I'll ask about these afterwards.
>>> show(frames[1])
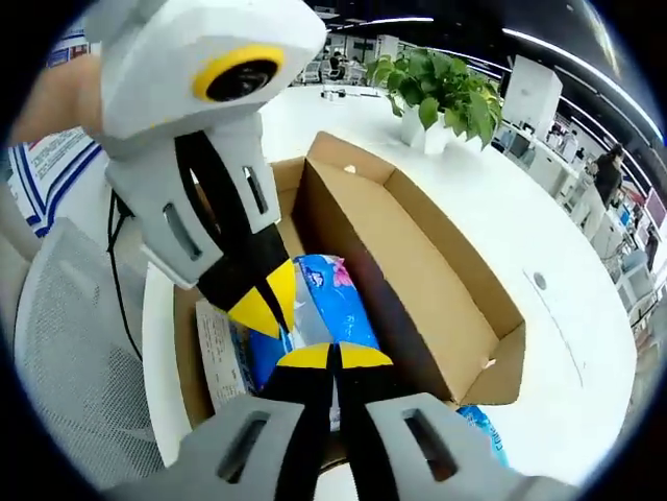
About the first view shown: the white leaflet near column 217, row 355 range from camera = 126mm
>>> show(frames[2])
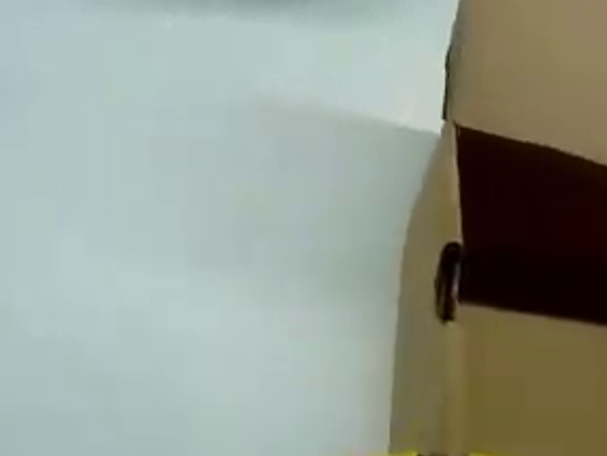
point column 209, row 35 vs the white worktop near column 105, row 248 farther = point column 209, row 35
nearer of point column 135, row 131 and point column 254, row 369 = point column 254, row 369
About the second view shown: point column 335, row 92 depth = 330mm
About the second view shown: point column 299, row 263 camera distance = 237mm
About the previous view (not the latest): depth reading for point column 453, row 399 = 94mm
